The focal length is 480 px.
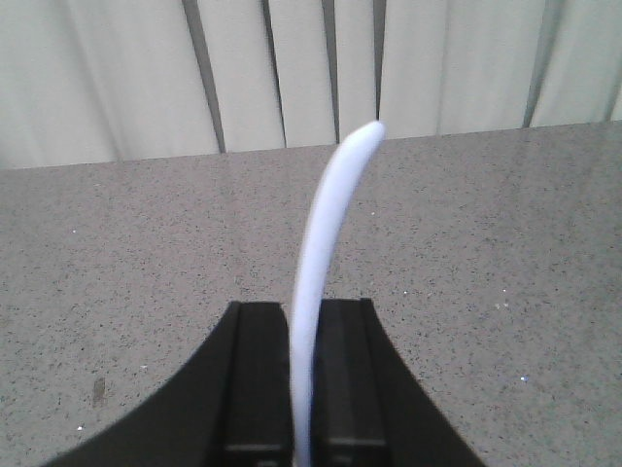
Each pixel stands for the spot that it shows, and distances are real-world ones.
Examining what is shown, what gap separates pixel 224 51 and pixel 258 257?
28.9 centimetres

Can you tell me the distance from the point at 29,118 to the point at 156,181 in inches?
8.18

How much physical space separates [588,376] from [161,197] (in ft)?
1.703

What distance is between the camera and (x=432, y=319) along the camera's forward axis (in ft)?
1.507

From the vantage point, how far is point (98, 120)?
0.720m

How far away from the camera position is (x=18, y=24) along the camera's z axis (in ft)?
2.048

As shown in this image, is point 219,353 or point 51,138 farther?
point 51,138

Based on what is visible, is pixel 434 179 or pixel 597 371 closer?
pixel 597 371

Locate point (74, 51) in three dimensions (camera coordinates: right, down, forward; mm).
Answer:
(-308, -220, 663)

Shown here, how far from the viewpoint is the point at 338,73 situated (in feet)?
2.195

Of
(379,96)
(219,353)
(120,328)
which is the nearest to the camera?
(219,353)

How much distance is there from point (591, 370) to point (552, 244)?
160 mm

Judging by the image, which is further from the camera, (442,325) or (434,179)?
(434,179)

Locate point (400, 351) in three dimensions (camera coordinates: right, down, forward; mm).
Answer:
(91, 125, 433)

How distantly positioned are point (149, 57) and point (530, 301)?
1.825 feet

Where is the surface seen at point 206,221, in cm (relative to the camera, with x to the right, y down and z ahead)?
(-11.8, 1.1, 60.7)

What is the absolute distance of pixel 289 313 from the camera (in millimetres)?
460

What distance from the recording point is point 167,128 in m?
0.724

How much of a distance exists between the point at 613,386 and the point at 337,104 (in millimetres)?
478

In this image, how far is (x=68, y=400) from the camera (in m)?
0.416

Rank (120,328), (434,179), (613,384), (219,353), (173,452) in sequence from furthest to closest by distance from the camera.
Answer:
(434,179)
(120,328)
(613,384)
(219,353)
(173,452)

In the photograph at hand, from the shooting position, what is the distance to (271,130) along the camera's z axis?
2.367 ft

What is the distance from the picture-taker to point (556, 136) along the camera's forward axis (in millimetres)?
710
